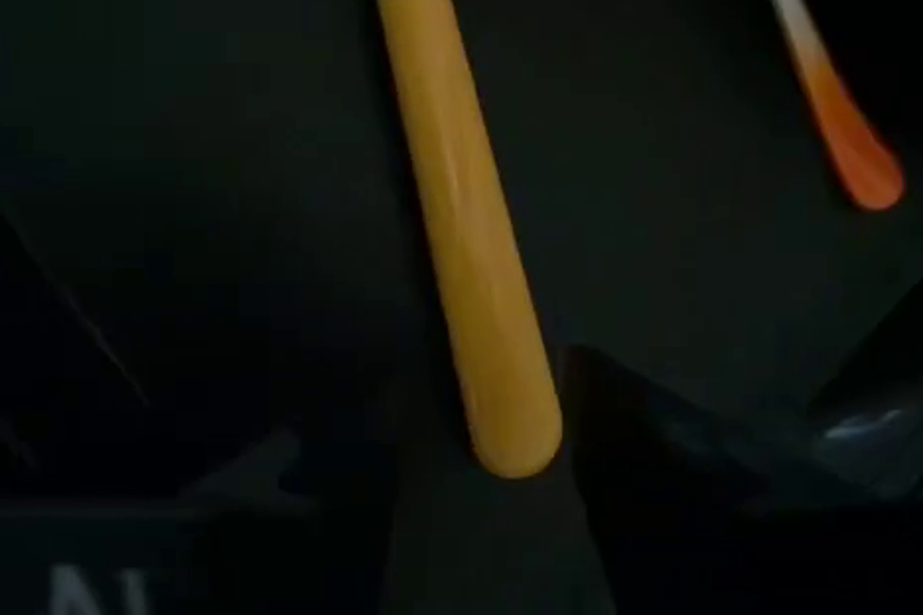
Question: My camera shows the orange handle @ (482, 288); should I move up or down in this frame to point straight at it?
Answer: It has to go up to point at the orange handle @ (482, 288).

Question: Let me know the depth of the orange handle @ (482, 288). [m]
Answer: Its depth is about 0.116 m.

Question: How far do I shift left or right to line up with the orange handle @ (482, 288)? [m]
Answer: Around 0.001 m to the left.

